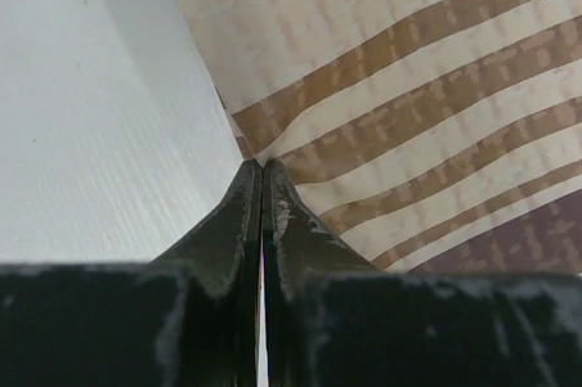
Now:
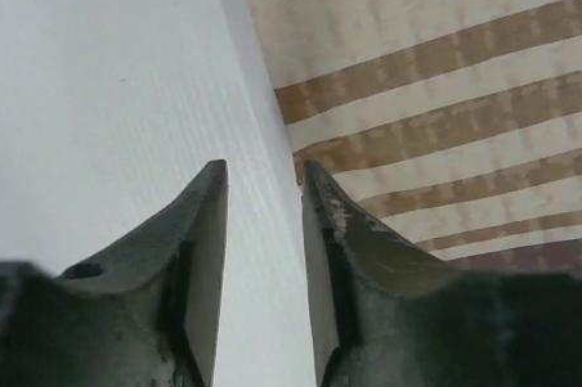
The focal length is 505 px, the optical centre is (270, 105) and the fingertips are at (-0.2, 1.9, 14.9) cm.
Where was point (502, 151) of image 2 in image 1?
[445, 139]
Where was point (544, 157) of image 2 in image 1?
[480, 140]
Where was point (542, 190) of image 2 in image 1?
[484, 174]
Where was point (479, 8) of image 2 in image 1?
[404, 1]
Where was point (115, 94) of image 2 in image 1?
[26, 155]
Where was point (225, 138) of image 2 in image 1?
[141, 185]
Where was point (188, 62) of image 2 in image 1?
[99, 116]
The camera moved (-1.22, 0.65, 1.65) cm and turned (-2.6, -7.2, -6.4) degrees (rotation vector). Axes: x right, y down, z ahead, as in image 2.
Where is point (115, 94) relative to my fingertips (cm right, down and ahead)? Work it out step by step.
Match in image 1: (26, 155)
Lens distortion: small
Corrected for the turn = (26, 155) rotated by (2.6, 7.2, 6.4) degrees = (98, 107)
Parallax in x = 98 − 115 = -17 px
Pixels from centre = 98 − 270 = -172 px
Depth = (focal length × move right − pixels from centre × move ahead) ÷ parallax = (505 × (-1.22) − (-172) × 1.65) ÷ (-17) = (-616.1 − (-283.8)) ÷ (-17) = -332.3 ÷ (-17) = 19.5 cm
Right of the camera = (x − centre x) × depth ÷ focal length = (115 − 270) × 19.5 ÷ 505 = -6.0 cm
Down from the camera = (y − centre y) × depth ÷ focal length = (94 − 105) × 19.5 ÷ 505 = -0.4 cm
Offset = (right, down, depth) − fingertips = (-6.0, -0.4, 19.5) − (-0.2, 1.9, 14.9) = (-5.8, -2.3, 4.6) cm
Between the fingers? no
